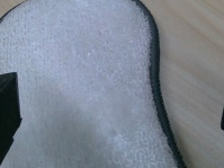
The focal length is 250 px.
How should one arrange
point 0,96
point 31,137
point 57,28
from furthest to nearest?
point 57,28
point 31,137
point 0,96

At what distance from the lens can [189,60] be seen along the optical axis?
146mm

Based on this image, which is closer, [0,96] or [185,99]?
[0,96]

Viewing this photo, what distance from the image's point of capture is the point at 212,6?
158 millimetres

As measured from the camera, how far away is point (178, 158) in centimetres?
12.4

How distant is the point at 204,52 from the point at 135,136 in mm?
66

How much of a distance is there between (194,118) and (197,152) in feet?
0.06

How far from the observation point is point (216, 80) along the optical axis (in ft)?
0.47

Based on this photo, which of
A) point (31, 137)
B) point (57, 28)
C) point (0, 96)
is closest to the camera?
point (0, 96)

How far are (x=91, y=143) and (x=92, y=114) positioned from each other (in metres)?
0.01

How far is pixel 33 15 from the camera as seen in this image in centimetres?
15.2

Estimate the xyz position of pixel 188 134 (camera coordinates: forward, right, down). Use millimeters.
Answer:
(133, 40, 26)

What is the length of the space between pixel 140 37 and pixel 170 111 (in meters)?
0.05

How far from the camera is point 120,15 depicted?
5.94 inches

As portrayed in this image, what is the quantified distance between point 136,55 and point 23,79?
6.6cm

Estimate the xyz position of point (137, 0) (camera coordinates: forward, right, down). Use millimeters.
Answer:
(159, 17, -55)

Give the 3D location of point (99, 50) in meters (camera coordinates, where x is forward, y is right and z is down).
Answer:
(0.143, -0.007, -0.020)

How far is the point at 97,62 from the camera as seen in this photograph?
141 millimetres

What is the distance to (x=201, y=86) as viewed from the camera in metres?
0.14

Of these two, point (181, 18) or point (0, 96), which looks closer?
point (0, 96)

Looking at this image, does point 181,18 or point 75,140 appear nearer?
point 75,140

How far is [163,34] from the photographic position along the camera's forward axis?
15.2 cm

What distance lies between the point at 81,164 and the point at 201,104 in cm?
7.2
